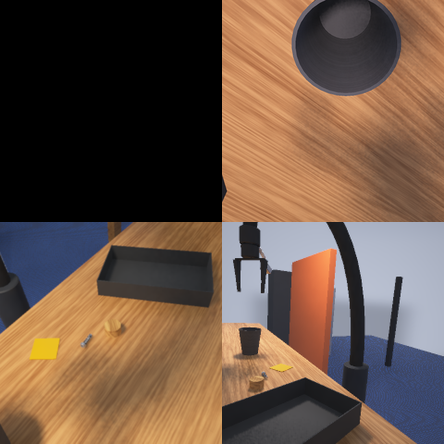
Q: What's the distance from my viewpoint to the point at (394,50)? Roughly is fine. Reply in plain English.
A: Its depth is about 25 cm.
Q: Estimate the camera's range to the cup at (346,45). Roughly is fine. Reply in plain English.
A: Somewhere near 33 cm.
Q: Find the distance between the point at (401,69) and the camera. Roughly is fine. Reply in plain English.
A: It's 36 cm away.
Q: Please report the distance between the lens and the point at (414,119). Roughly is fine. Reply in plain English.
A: Roughly 40 cm from the viewpoint.
